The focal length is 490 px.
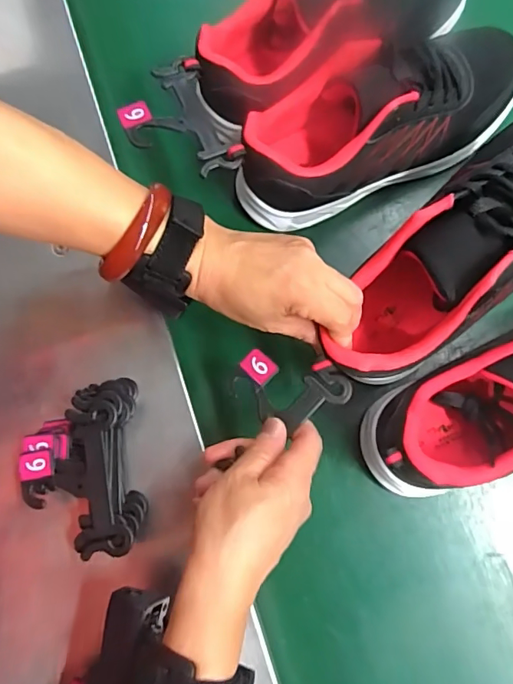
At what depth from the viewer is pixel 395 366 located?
12.85 inches

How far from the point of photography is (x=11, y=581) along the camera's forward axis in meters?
0.360

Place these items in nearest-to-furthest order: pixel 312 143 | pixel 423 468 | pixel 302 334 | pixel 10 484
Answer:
pixel 423 468 < pixel 302 334 < pixel 10 484 < pixel 312 143

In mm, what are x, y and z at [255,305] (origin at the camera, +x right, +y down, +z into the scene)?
(0, -23, 303)

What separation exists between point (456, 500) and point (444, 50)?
0.353 metres

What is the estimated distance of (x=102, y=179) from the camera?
286mm

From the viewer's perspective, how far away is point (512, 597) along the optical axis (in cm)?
35.8

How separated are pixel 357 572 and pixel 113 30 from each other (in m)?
0.637

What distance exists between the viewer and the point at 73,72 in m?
0.520

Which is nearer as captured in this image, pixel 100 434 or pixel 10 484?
pixel 100 434

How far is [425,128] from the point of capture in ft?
1.258

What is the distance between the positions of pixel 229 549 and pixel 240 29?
0.413 metres

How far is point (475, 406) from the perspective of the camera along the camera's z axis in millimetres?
347

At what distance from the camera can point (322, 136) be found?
0.424m

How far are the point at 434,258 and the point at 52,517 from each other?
342 millimetres

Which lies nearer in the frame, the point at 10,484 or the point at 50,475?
the point at 50,475

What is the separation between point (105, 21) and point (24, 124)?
0.416 m

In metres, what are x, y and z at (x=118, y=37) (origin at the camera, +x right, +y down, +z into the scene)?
(-0.164, -0.363, 0.584)

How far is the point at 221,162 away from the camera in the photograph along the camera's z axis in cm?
36.1

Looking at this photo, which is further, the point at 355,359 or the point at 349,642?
the point at 349,642

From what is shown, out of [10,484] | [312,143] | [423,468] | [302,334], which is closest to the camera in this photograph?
[423,468]

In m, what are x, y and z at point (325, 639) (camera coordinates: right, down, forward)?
(0.052, 0.222, 0.359)

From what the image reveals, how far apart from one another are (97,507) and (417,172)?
14.60 inches
